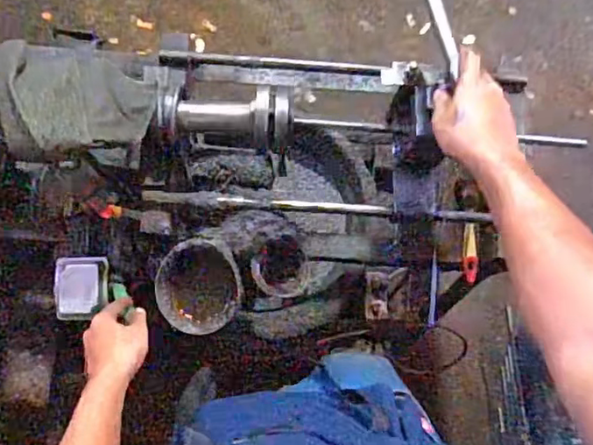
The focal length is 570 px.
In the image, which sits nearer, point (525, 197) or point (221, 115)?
point (525, 197)

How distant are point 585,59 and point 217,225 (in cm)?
131.6

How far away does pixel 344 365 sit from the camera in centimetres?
71.9

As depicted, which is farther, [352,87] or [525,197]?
[352,87]

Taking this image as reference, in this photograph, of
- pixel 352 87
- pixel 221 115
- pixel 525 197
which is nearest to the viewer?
pixel 525 197

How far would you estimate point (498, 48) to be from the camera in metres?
1.713

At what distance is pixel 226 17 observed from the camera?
1.589 meters

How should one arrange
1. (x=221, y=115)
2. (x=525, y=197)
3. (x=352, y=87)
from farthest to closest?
(x=352, y=87) > (x=221, y=115) > (x=525, y=197)

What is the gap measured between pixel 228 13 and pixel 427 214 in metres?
1.059

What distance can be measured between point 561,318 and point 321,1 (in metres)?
1.370

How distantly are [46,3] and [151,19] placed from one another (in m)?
0.279

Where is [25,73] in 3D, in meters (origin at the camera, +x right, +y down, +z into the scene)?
(-0.327, -0.178, 0.685)

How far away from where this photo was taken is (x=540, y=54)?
1.674 metres

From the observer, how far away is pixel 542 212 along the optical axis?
1.496 ft

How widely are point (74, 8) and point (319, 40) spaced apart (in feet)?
2.185

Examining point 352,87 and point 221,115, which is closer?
point 221,115

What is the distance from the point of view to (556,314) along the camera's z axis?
1.347 feet

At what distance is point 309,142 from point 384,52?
47.6cm

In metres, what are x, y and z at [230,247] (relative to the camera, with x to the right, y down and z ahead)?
(-0.091, 0.036, 0.778)

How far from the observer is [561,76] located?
166.5 centimetres

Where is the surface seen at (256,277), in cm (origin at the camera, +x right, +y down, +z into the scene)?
(-5.7, 7.7, 78.1)

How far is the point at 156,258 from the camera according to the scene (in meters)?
0.779

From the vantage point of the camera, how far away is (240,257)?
0.780m
